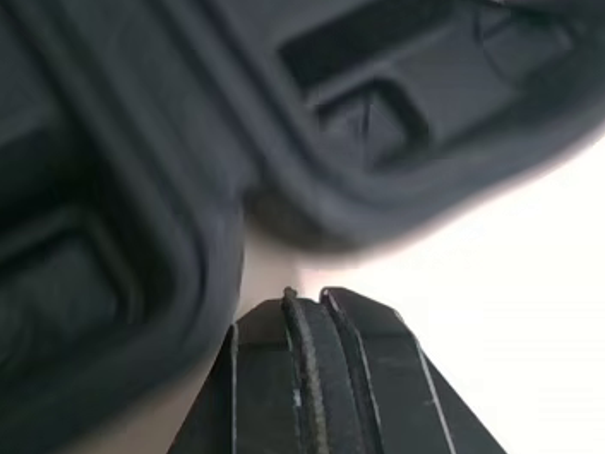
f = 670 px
Prompt: How far away does the surface at (84, 274) sit from the point where this was shot? Answer in a sentence.
Response: The camera's distance to the surface at (84, 274) comes out to 9.2 cm.

Prompt: Of the surface at (230, 103) and the surface at (451, 9), which has the smaller depth? Answer in a sentence.
Response: From the camera's viewpoint, the closer of the surface at (230, 103) and the surface at (451, 9) is the surface at (230, 103).

Prompt: Depth estimate for the surface at (290, 353), please. Answer in a sentence.
Response: The depth of the surface at (290, 353) is 7.6 cm.

Prompt: Work out which of the surface at (21, 146) and the surface at (515, 213) is closer to the camera. Answer in a sentence.
Response: The nearer to the camera, of the surface at (21, 146) and the surface at (515, 213), is the surface at (21, 146).

Prompt: Tell me the distance between the camera and the surface at (323, 362). Answer in a sentence.
Response: The camera is separated from the surface at (323, 362) by 7.1 cm.

Prompt: Could you work out the distance between the surface at (323, 362) and the surface at (290, 353)? Answer in a sentence.
Response: As the crow flies, the surface at (323, 362) to the surface at (290, 353) is 0.6 cm.

